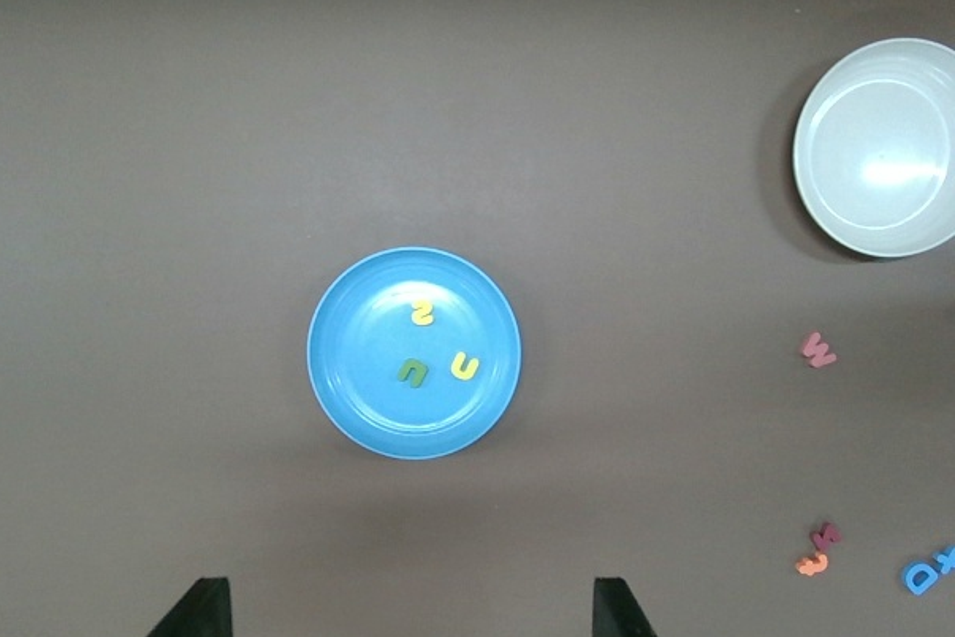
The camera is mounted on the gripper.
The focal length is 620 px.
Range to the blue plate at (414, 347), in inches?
23.1 in.
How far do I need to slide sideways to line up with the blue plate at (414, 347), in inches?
1.1 in left.
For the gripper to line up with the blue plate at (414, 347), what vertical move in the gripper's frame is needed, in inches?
1.4 in up.
